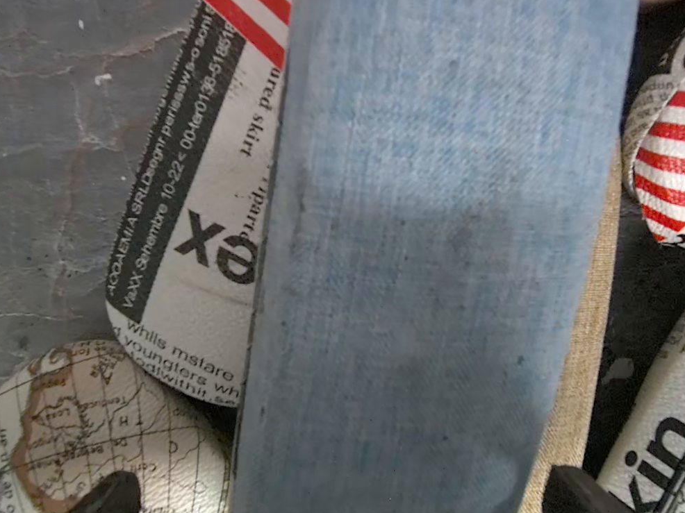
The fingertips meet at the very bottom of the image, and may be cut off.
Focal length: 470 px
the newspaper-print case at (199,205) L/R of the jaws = Left
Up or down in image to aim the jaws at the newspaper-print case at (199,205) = Up
